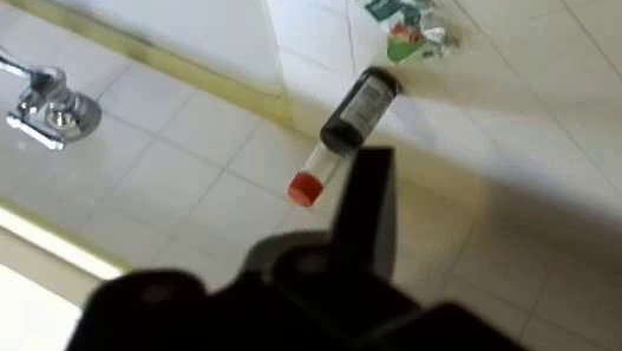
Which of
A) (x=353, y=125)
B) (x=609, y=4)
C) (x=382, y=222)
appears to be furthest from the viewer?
(x=353, y=125)

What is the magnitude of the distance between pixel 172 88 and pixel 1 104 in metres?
0.226

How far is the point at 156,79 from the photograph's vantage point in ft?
4.104

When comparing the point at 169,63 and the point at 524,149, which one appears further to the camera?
the point at 169,63

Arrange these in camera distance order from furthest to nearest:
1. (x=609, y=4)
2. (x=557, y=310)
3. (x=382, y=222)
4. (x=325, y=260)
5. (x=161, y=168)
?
(x=161, y=168)
(x=557, y=310)
(x=609, y=4)
(x=382, y=222)
(x=325, y=260)

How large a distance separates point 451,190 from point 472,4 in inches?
14.25

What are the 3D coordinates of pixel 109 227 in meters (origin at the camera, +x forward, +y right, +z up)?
(1.141, -0.243, -0.061)

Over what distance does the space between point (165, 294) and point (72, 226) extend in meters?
1.072

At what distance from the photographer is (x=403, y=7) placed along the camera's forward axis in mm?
801

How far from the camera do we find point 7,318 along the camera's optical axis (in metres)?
1.171

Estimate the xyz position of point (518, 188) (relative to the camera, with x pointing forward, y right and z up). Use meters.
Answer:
(0.982, 0.239, -0.016)

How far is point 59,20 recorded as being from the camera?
1.322 metres

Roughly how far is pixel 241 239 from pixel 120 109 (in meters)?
0.269

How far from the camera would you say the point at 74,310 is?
116.4 centimetres

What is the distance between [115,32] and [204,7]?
0.170 metres

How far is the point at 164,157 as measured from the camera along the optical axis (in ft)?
3.881

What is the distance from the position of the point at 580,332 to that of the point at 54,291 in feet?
2.141

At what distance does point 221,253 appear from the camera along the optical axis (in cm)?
110.3

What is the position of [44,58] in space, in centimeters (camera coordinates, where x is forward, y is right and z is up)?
(129.2, -36.9, 16.8)

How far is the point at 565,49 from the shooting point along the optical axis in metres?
0.740

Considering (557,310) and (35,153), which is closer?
(557,310)

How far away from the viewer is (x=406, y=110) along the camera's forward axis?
977 millimetres

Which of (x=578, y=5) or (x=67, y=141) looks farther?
(x=67, y=141)
